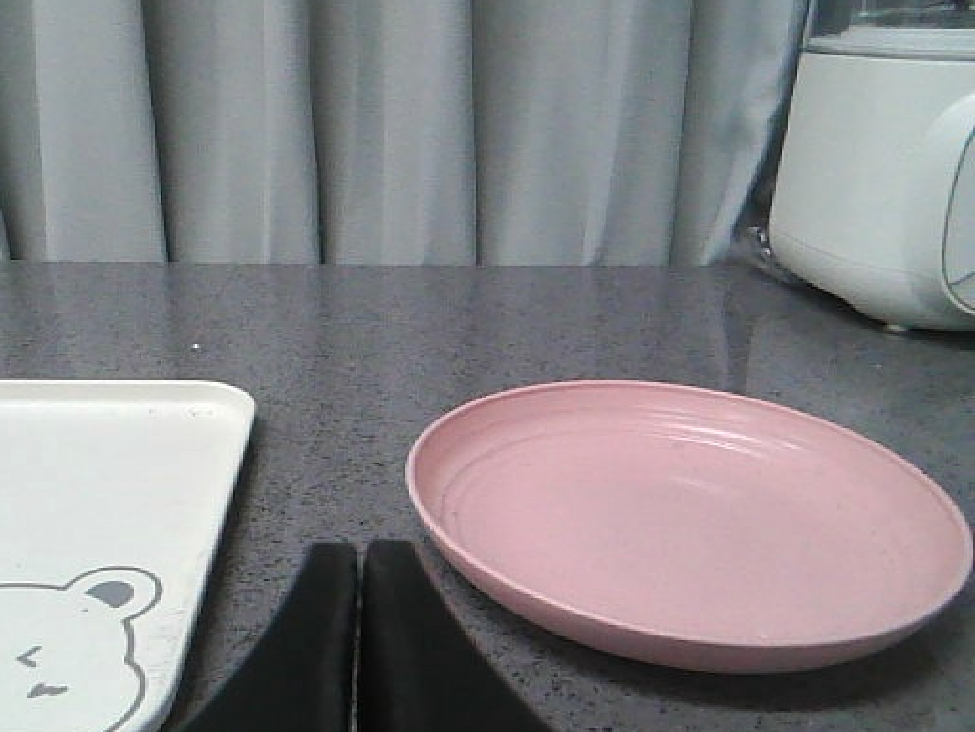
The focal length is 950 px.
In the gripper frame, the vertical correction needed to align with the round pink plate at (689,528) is 11.8 cm down.
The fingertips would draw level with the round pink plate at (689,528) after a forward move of 22.1 cm.
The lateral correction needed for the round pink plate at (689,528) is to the right.
